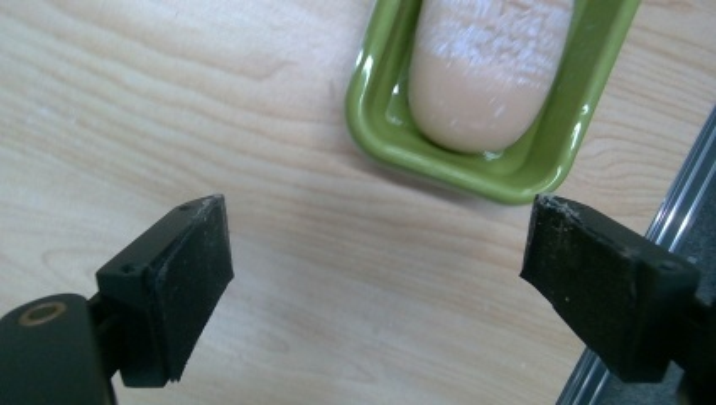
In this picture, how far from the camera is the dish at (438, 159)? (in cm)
That's 14.2 cm.
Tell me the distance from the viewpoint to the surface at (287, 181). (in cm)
17.1 cm, roughly.
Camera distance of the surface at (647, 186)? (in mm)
Depth: 184 mm.
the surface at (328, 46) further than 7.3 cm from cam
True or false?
true
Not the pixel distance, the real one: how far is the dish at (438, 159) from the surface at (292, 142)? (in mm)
Close to 67 mm.
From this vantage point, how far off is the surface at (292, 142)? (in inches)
Close to 6.6 in.
